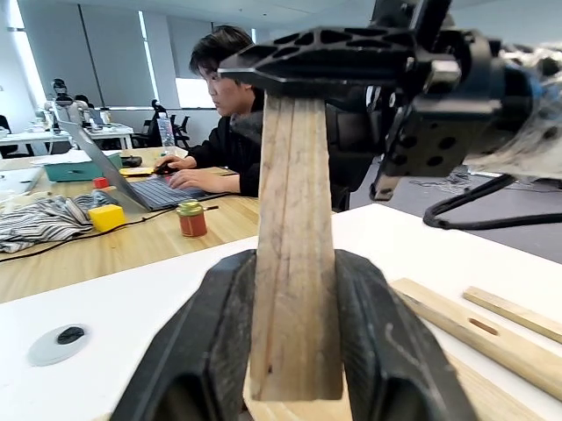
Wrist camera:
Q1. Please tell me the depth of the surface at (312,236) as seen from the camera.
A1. About 9.1cm.

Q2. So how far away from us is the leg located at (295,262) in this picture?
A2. Looks like 8.8cm.

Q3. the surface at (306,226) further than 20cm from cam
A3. no

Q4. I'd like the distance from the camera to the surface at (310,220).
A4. The camera is 9.3cm from the surface at (310,220).

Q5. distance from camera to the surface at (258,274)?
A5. Approximately 8.6cm.

